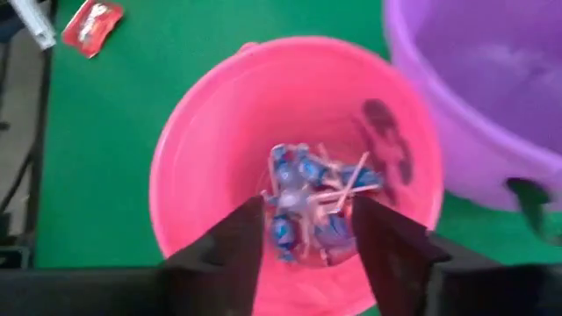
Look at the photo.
Prompt: Looking at this frame, should the TCP go left to align with the red packet?
Response: Yes.

Prompt: What is the depth gap between the gripper fingertips and the red packet, along the approach direction only? Answer in centimeters. Tell me briefly.
Response: About 33 cm.

